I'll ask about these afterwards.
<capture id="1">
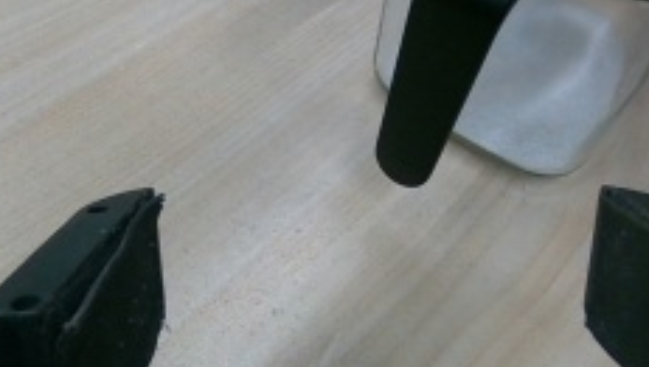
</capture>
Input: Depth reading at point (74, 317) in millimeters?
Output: roughly 68mm
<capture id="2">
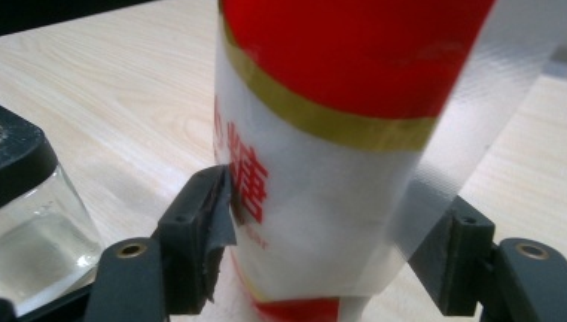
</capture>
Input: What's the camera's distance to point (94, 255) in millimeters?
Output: roughly 186mm
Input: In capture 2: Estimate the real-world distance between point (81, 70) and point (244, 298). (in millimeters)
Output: roughly 348mm
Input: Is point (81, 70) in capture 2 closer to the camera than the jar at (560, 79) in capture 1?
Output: no
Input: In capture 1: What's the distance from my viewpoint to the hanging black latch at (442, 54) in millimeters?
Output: roughly 122mm
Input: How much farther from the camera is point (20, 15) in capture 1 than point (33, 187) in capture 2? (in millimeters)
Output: 71mm
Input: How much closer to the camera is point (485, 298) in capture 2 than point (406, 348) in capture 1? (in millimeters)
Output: 77mm
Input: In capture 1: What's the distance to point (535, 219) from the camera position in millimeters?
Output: roughly 171mm
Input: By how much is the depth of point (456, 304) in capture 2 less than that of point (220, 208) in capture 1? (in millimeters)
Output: 90mm
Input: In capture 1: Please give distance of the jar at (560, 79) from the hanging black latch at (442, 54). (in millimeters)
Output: roughly 44mm
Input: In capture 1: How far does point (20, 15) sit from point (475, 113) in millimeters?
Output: roughly 151mm
